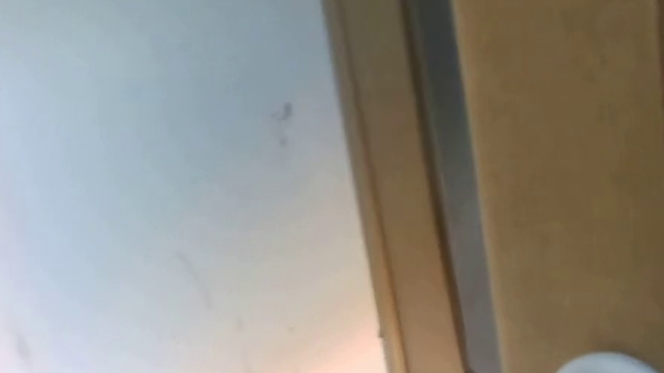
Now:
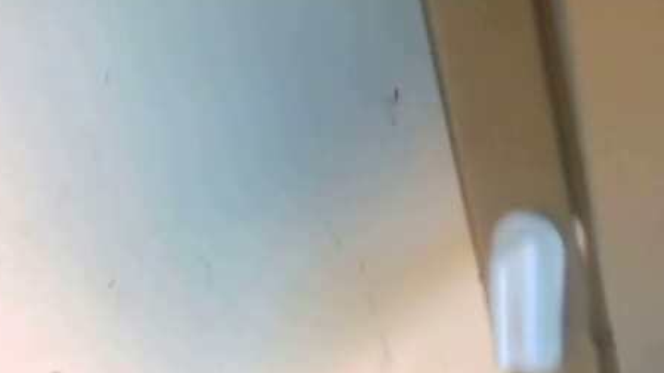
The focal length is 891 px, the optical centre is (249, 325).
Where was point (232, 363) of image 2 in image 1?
out of view
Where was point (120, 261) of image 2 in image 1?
out of view
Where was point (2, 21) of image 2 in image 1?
out of view
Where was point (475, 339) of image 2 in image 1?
out of view
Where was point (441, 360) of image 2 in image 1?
out of view
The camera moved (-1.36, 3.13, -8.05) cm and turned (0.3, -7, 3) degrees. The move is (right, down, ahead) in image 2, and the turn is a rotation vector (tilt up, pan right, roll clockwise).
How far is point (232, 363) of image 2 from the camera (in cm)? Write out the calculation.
Match in image 1: out of view, so can't triangulate
Estimated depth ≈ 33.0 cm
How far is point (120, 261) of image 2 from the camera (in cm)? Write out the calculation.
Match in image 1: out of view, so can't triangulate
Estimated depth ≈ 29.6 cm
